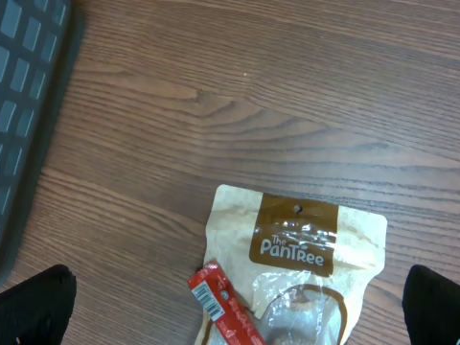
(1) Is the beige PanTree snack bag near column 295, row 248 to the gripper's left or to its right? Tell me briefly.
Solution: For the beige PanTree snack bag, it's right.
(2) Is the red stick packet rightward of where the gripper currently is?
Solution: no
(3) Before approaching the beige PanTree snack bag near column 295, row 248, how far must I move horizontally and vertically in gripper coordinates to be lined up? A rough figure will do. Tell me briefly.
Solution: Move 2 in right and 4 in down.
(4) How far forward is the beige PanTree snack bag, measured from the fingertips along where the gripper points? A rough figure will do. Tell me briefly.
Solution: Looks like 6 in.
